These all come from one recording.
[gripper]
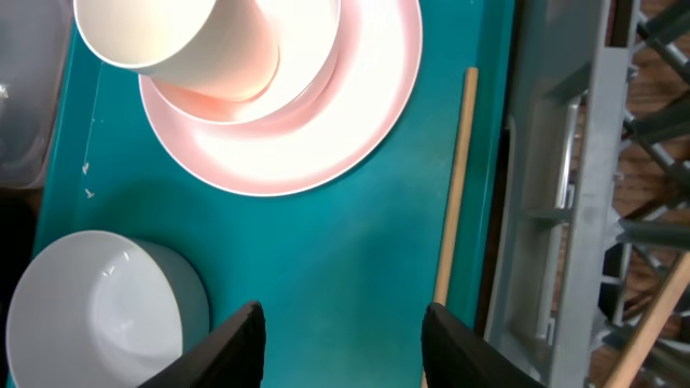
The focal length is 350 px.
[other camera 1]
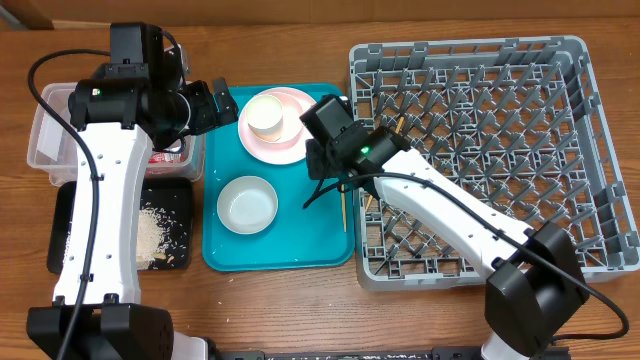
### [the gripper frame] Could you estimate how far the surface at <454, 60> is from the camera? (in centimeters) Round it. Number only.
22

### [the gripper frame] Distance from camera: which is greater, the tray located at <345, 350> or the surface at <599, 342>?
tray located at <345, 350>

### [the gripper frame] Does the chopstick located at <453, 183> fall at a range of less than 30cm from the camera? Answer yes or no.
yes

